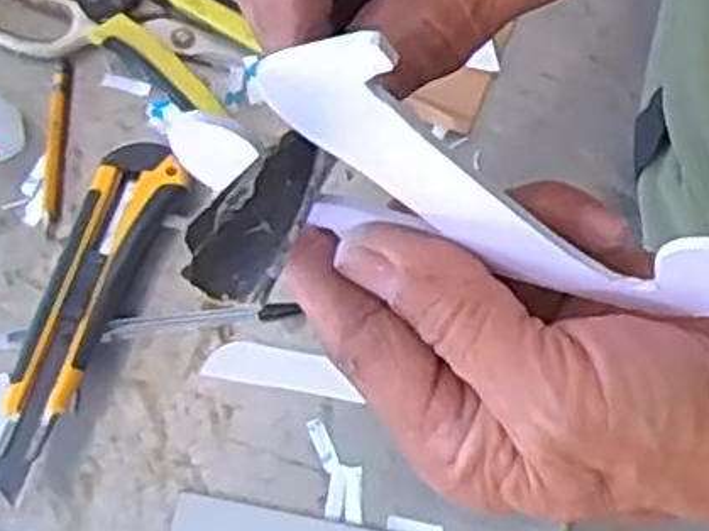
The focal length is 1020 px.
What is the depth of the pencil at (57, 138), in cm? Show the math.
Edges: (63, 60), (48, 238)
True span parallel to the image plane ~ 8.8 cm
Apparent span = sqrt((63 - 48)**2 + (238 - 60)**2) = 179 px
Depth = focal length * true span / apparent span = 1020 * 8.8 / 179 = 50.1 cm
